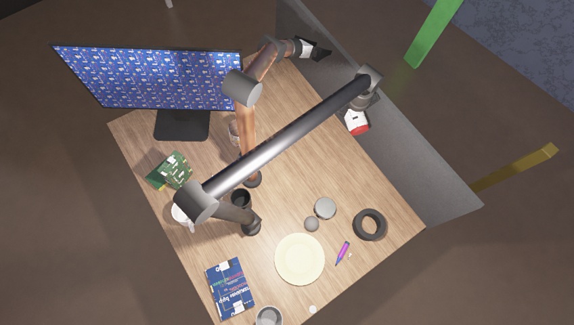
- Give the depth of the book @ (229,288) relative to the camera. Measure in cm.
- 107.8 centimetres.
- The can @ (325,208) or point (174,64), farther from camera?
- The can @ (325,208).
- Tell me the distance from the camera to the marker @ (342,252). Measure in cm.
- 115.0 centimetres.
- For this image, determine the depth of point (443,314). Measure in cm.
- 173.6 centimetres.
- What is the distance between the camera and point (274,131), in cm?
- 134.2 centimetres.
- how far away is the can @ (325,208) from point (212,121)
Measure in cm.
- 59.6 centimetres.
